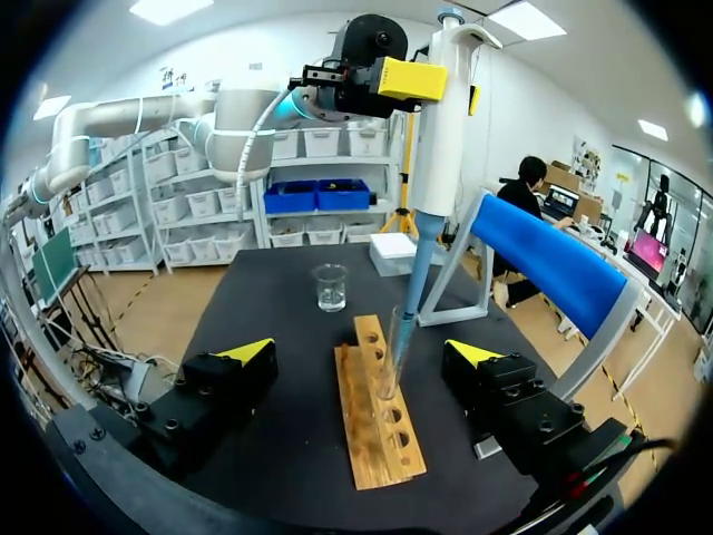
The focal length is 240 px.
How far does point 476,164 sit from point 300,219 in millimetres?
2078

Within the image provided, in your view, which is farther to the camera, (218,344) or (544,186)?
(544,186)

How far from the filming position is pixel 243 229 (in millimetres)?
2053

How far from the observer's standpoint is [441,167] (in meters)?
0.12

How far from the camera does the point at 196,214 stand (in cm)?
173.9

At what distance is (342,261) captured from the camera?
26.52 inches

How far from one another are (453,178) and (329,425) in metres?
0.33

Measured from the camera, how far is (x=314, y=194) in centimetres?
176.7

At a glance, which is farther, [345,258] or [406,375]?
[345,258]

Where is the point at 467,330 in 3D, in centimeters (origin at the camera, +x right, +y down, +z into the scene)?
(21.5, 14.1, 42.8)

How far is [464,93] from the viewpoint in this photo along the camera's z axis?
9.9 cm

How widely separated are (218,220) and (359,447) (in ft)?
6.92

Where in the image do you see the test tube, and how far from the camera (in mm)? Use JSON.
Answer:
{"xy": [389, 361], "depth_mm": 201}

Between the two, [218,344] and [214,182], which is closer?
[218,344]

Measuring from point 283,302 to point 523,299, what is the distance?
1.70m

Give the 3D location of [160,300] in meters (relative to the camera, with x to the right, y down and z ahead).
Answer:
(-1.816, 0.358, 1.535)

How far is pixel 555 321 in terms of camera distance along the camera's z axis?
1.41m

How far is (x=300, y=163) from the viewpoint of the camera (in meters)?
1.68
